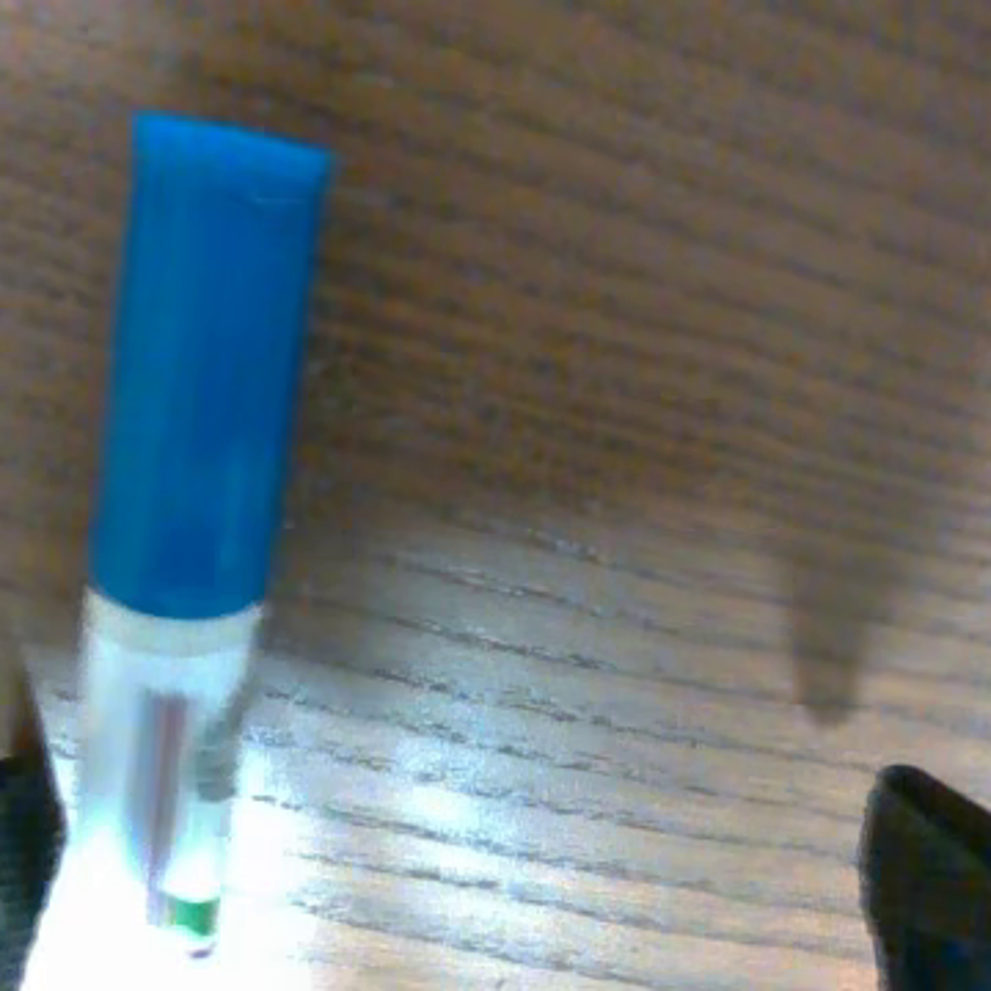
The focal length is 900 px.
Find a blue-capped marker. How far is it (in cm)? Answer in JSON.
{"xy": [229, 183], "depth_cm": 6.4}
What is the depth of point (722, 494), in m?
0.09
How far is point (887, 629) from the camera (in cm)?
10.2
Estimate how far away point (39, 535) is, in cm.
8.5
